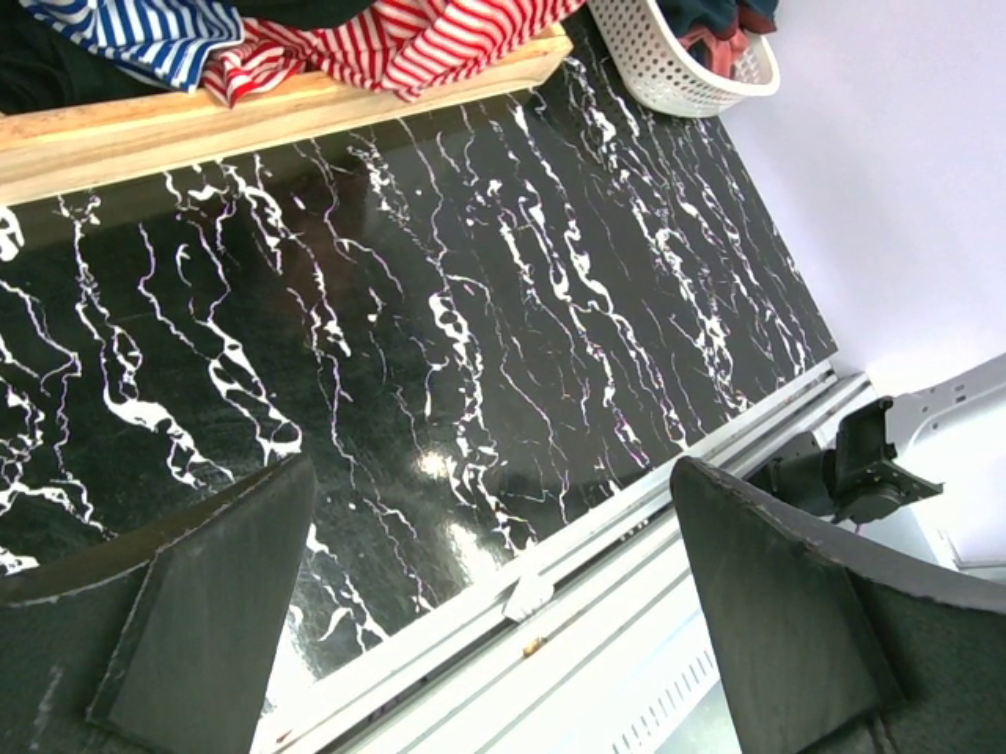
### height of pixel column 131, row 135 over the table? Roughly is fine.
4 cm

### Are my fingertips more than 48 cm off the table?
no

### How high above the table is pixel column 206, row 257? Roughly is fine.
0 cm

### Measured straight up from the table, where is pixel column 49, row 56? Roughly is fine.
3 cm

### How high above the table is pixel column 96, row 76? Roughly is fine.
4 cm

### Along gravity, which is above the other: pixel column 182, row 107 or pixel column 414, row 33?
pixel column 414, row 33

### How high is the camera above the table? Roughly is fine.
37 cm

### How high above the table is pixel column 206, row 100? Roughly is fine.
5 cm

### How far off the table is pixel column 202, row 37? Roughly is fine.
7 cm

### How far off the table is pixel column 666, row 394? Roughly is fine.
0 cm

